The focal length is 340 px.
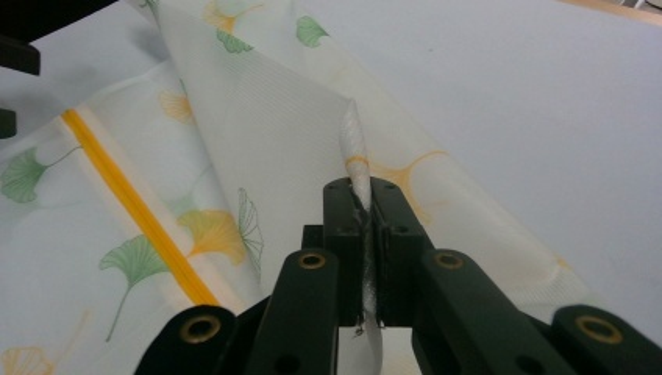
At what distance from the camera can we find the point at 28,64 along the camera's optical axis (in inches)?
10.77

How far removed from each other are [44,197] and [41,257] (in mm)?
50

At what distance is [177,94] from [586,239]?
0.999 feet

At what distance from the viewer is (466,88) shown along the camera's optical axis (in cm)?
25.7

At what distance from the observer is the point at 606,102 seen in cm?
23.7

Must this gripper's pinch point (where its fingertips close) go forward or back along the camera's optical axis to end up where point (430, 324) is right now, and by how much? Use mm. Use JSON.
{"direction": "back", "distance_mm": 43}

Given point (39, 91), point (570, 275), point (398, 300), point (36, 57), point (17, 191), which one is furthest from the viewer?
point (39, 91)

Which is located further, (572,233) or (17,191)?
(17,191)

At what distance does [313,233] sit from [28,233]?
233 millimetres

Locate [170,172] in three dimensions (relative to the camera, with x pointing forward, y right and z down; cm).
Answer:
(23.6, -11.1, -1.0)

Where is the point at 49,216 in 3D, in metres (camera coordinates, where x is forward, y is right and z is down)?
(0.227, -0.190, 0.020)

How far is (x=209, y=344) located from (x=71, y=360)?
0.582 ft

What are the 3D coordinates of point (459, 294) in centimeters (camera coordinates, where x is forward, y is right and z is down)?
(6.1, 2.4, 2.0)

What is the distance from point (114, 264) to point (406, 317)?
0.191m

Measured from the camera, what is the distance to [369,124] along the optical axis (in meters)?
0.244

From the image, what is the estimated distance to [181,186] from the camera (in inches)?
8.96

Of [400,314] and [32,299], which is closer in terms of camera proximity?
[400,314]

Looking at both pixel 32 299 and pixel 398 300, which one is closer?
pixel 398 300

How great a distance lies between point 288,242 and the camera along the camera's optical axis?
0.191 m

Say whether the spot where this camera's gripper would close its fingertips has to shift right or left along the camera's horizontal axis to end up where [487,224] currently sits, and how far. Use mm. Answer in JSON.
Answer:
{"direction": "right", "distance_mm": 80}

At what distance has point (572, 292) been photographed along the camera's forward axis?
0.167 m

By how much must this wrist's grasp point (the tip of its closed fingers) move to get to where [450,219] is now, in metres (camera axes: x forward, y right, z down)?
(0.083, 0.060, 0.012)

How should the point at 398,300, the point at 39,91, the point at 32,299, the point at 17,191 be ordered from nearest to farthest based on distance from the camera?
the point at 398,300, the point at 32,299, the point at 17,191, the point at 39,91

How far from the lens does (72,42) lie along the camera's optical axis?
0.354 meters

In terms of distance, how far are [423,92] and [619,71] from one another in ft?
0.484

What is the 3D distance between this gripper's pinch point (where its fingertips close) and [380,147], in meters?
0.126

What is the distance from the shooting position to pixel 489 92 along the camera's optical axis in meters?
0.252
